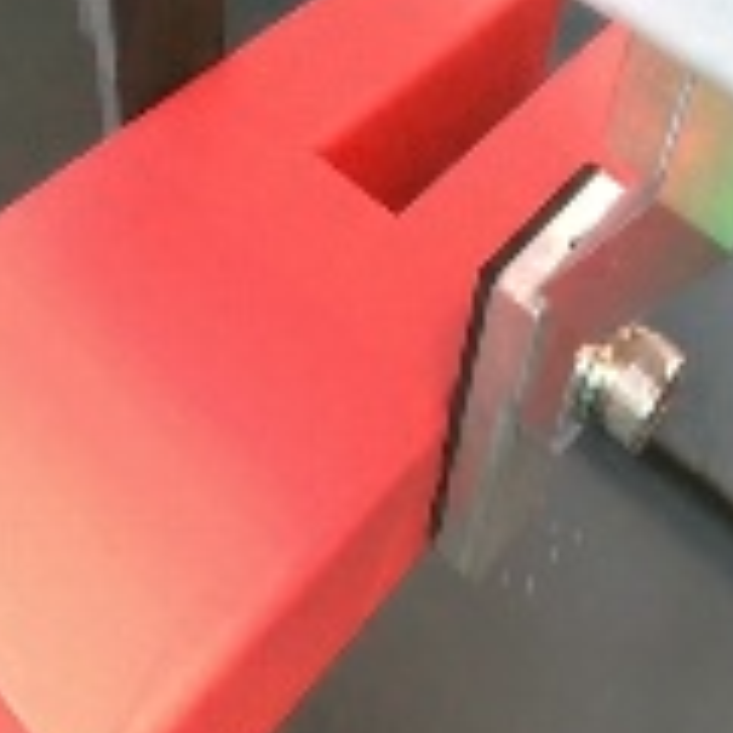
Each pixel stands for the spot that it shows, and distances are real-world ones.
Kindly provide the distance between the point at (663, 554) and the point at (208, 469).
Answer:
About 0.210 m apart.
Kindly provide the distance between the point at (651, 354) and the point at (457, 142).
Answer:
About 0.082 m apart.
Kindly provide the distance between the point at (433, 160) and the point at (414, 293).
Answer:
About 0.049 m apart.
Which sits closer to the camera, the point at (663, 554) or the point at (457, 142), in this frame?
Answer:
Going with the point at (457, 142).
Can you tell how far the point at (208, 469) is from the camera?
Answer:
0.119 m, roughly.
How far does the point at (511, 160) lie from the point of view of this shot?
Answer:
Its depth is about 0.163 m.
